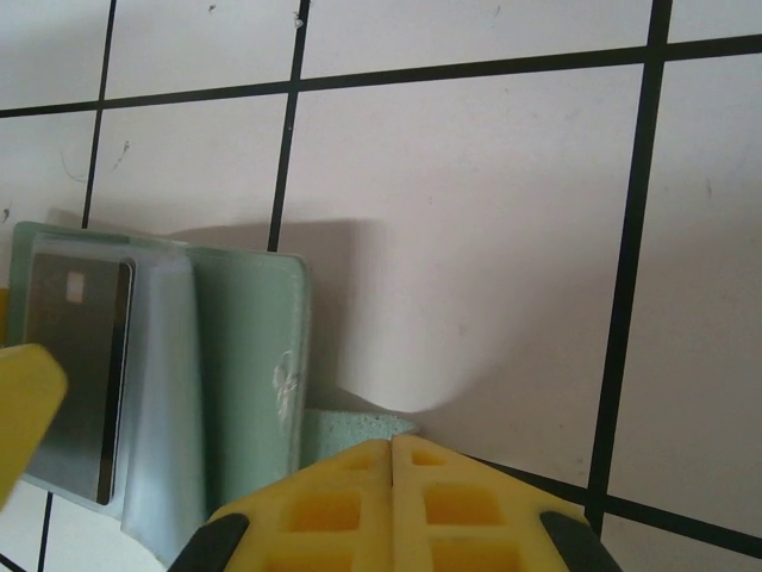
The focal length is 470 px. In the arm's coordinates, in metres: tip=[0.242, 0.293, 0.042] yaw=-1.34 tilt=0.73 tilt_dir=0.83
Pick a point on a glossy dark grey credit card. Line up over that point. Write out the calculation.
Glossy dark grey credit card: at (80, 297)
Where the gripper would land: (445, 437)
Error right in the picture ≈ -0.102 m
Error up in the picture ≈ 0.041 m
Picture right, in the arm's axes = (cos(yaw), sin(yaw)) = (cos(-1.34), sin(-1.34)) = (0.229, -0.973)
Picture up, in the arm's axes = (-sin(yaw), cos(yaw)) = (0.973, 0.229)
Move = error right · picture right + error up · picture up = -0.102 · (0.229, -0.973) + 0.041 · (0.973, 0.229) = (0.017, 0.109) m
Goal = tip + move = (0.242, 0.293) + (0.017, 0.109) = (0.259, 0.402) m
Length of the move = √(0.017² + 0.109²) = 0.110 m
Lined up to begin with (within 0.02 m)? 0.110 ≥ 0.02, so no
